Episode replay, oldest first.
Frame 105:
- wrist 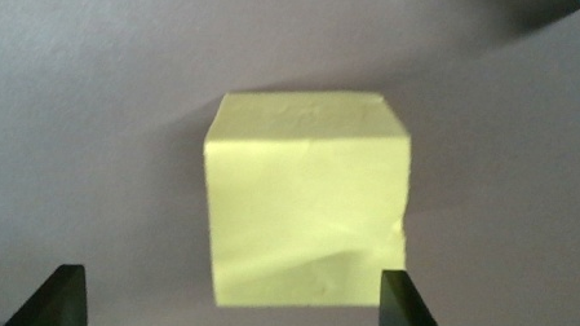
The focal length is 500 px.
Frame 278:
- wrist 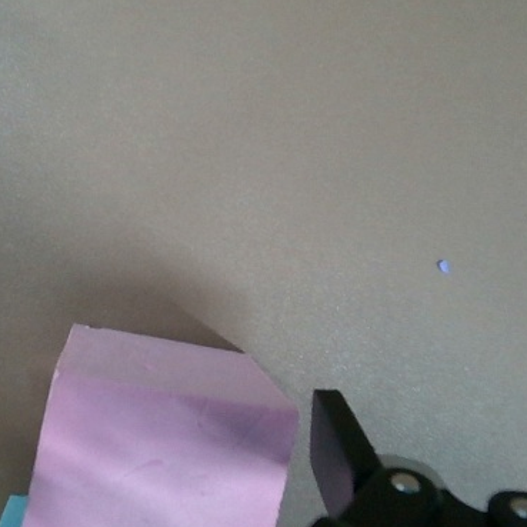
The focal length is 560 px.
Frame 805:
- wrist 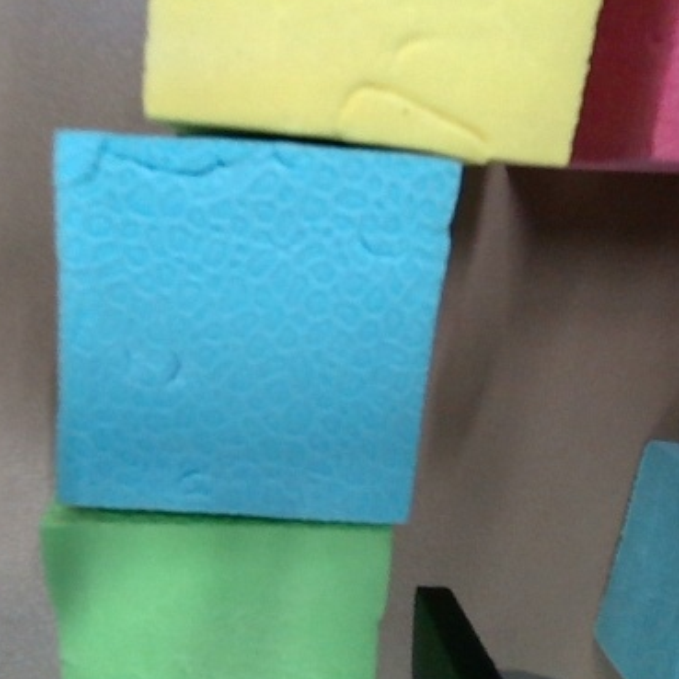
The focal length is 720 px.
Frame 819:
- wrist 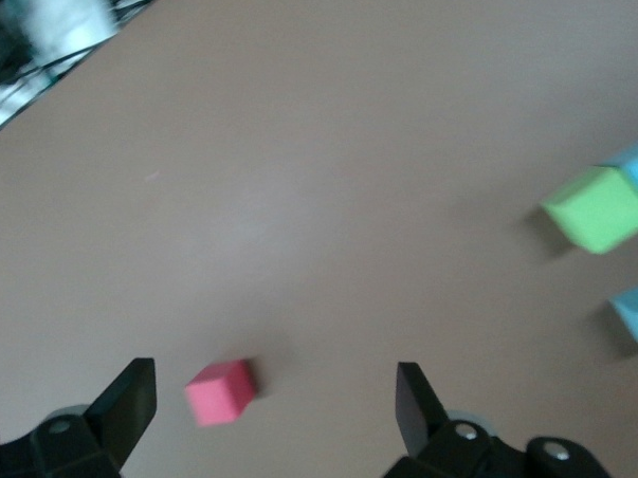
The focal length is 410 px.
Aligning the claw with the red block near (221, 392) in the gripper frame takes 9.6 cm to the left and 18.3 cm down.
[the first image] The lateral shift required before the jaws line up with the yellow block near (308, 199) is 2.4 cm to the right.
